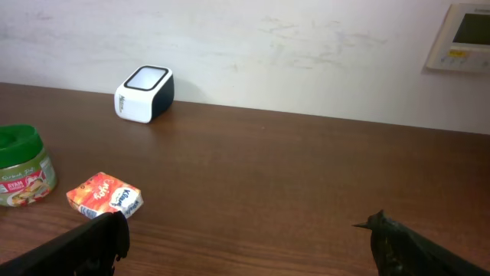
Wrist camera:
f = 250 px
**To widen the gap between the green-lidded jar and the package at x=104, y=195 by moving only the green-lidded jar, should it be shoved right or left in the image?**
left

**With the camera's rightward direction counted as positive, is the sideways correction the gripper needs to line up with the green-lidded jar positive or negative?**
negative

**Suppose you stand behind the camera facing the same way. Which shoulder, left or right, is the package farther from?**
right

